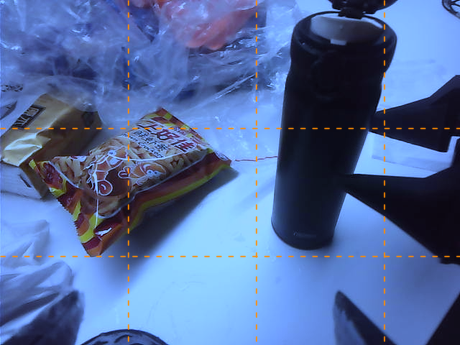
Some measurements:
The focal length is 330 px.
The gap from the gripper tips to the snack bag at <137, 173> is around 23.3 centimeters.
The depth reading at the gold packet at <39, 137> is 35.8 centimeters.
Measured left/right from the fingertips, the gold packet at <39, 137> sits 20.7 centimeters left.
